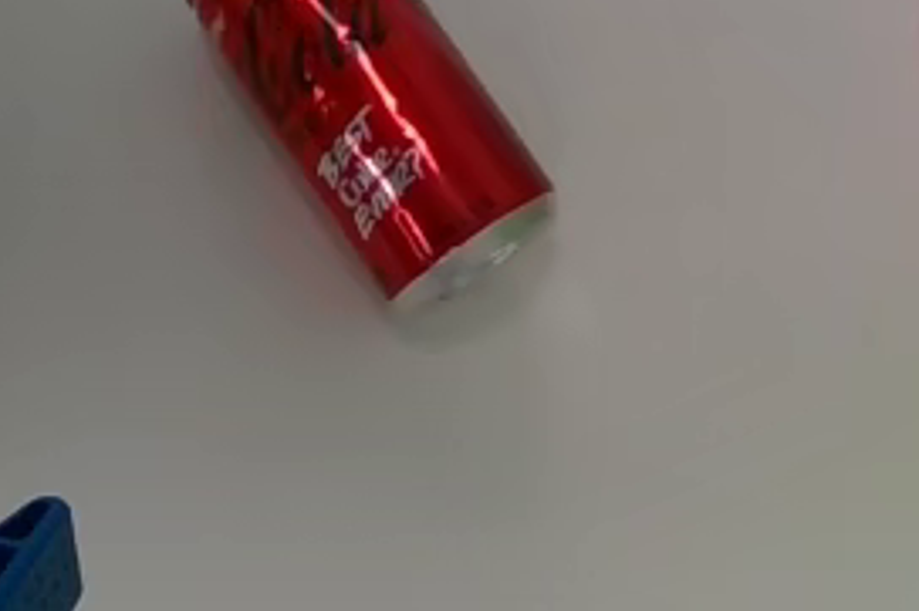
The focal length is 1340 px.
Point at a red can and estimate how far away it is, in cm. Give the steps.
Pixel: (380, 113)
Edge pixels: (287, 151), (448, 39)
Size in the image = √((448 - 287)² + (151 - 39)²) = 196 px
Actual size ≈ 4.9 cm
Depth = focal length × actual size / size in the image = 1340 × 4.9 / 196 = 33.5 cm
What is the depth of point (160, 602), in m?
0.317
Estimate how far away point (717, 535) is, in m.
0.365
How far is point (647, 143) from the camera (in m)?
0.402
